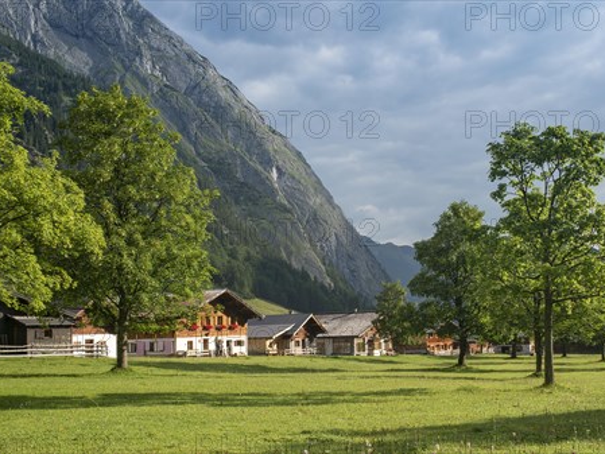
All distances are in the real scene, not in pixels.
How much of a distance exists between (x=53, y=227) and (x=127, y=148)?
17146 millimetres

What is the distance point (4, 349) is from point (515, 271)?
54561 mm

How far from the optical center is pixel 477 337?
233ft

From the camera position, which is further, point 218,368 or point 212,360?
point 212,360

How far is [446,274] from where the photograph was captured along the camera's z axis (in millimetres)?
69055

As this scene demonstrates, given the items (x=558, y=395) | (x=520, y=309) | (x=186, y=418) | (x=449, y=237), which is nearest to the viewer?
(x=186, y=418)

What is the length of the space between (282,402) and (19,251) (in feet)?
42.0

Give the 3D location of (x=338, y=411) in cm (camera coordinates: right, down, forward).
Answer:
(137, 693, 2525)

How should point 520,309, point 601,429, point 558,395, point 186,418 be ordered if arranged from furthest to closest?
point 520,309, point 558,395, point 186,418, point 601,429

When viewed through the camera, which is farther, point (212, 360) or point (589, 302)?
point (212, 360)

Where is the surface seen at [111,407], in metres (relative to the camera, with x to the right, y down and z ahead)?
(-7.54, 7.13, 26.86)

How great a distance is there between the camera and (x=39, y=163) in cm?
3687

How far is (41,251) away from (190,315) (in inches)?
476

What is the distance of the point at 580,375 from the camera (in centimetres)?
5333

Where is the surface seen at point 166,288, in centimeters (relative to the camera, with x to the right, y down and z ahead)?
(-913, 417, 4562)

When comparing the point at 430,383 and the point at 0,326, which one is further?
the point at 0,326

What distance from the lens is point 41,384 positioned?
3740cm

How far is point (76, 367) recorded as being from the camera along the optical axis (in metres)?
53.9

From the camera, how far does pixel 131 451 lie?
16273 millimetres

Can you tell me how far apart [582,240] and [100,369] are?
35.8m

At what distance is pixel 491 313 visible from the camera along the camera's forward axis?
5830 centimetres

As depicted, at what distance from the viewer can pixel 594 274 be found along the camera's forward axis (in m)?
35.2

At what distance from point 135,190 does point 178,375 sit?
14720 millimetres
